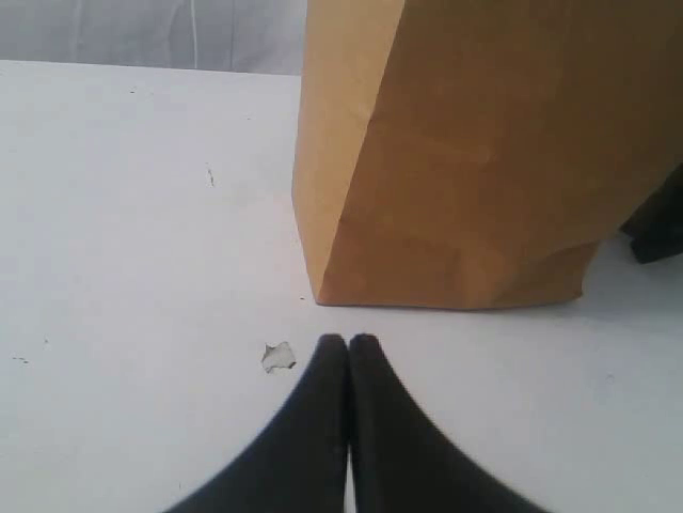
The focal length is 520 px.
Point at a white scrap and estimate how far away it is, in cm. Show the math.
Pixel: (279, 358)
Edges: (261, 360), (293, 353)
Size in pixels = sqrt((293 - 261)^2 + (360 - 353)^2) = 33 px
Actual size ≈ 2.0 cm
Distance = focal length * actual size / size in pixels = 520 * 2.0 / 33 = 31.5 cm
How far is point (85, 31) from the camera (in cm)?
64.2
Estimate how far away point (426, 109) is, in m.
0.250
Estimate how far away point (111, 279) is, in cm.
33.9
